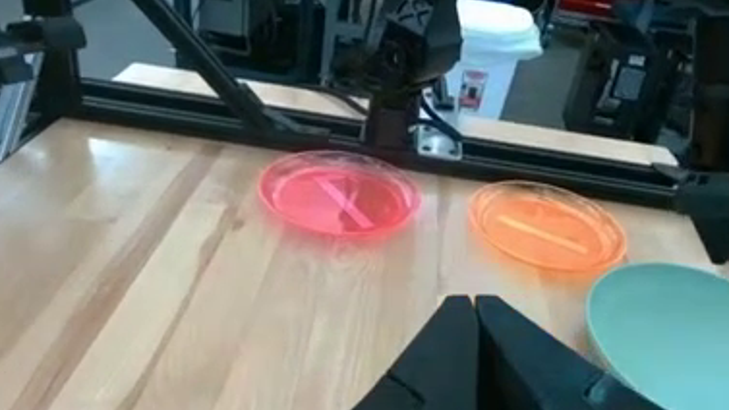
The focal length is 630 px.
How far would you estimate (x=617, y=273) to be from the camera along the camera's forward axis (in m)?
0.509

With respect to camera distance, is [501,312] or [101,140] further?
[101,140]

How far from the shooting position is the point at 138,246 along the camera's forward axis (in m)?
0.524

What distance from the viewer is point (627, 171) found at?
71.7 cm

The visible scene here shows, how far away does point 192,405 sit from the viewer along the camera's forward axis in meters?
0.394

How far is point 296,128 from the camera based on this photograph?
69.3 cm

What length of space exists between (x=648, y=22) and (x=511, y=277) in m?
2.954

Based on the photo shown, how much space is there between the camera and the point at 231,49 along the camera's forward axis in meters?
2.954

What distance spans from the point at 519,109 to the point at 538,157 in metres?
2.515

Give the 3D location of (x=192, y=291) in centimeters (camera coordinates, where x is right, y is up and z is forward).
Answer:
(-12.9, -6.5, 48.4)

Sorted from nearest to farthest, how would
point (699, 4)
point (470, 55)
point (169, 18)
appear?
1. point (699, 4)
2. point (169, 18)
3. point (470, 55)

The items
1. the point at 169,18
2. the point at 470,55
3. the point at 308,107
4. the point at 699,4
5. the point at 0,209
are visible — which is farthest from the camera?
the point at 470,55

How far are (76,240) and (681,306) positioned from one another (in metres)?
0.505

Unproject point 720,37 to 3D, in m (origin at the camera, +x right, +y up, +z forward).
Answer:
(0.256, 0.120, 0.433)

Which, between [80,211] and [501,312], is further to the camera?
[80,211]

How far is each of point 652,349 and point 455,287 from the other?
16.5cm

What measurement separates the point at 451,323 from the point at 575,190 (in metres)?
0.632

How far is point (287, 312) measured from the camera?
18.73 inches

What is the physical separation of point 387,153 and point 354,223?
0.131 m

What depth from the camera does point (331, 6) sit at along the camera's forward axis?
285.4 centimetres

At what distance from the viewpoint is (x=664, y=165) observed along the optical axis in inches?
29.01

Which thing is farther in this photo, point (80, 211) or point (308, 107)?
point (308, 107)

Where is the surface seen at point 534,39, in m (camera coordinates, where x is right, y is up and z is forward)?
(0.669, 0.647, 2.423)
